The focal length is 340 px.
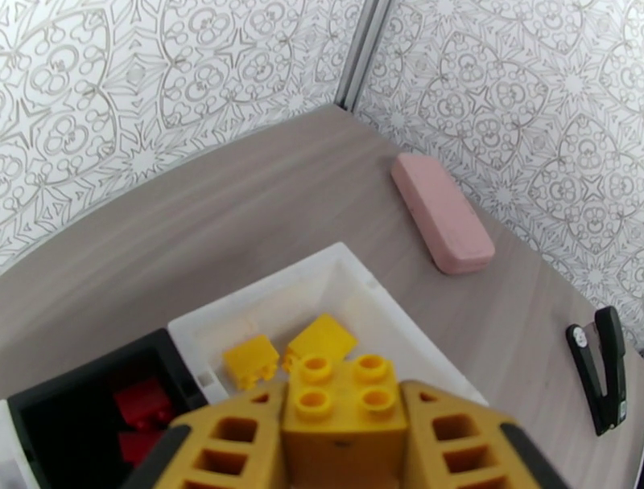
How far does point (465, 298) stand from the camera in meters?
0.313

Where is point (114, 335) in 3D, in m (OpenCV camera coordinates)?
(-0.170, 0.078, 0.201)

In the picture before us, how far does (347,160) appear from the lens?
0.412m

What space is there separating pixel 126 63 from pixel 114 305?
0.691 ft

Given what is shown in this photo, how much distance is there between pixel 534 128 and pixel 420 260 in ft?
0.867

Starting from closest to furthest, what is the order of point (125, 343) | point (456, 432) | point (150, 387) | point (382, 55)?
point (456, 432) → point (150, 387) → point (125, 343) → point (382, 55)

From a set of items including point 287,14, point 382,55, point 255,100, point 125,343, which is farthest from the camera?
point 382,55

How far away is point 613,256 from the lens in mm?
374

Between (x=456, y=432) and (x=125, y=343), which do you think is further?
(x=125, y=343)

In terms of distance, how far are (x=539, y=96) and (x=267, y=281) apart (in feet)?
1.375

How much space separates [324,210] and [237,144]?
14.0cm

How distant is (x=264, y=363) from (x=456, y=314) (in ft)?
0.626

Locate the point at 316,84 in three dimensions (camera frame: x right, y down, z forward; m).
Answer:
(-0.033, -0.229, 0.480)

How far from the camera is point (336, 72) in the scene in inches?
19.55

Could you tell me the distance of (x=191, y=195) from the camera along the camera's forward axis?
311 millimetres

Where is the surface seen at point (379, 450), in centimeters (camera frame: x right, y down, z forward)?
(1.0, 5.1, 6.5)

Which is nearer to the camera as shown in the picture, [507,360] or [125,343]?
[125,343]

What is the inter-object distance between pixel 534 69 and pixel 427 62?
165 millimetres

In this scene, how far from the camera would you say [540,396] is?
0.829 ft

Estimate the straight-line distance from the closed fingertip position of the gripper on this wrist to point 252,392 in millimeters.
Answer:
29

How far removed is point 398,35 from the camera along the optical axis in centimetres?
44.5

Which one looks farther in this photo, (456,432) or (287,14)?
(287,14)

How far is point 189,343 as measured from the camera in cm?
14.6

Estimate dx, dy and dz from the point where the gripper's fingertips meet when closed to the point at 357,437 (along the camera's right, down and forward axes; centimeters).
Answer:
(0.2, -0.3, -2.6)

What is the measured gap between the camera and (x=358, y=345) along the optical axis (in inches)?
8.84

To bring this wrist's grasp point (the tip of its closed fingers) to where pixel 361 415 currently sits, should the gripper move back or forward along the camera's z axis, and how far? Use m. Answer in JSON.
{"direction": "back", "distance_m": 0.021}

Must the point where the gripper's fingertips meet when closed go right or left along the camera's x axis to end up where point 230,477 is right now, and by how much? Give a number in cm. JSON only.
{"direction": "left", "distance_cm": 2.2}
